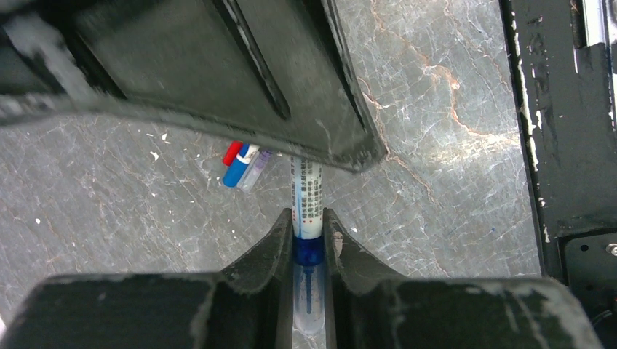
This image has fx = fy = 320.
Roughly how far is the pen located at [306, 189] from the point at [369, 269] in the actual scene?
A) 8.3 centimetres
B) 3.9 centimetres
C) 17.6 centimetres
B)

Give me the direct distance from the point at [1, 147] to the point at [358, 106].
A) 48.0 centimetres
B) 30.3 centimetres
A)

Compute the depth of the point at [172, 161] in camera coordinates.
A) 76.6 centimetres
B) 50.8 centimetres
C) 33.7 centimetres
C)

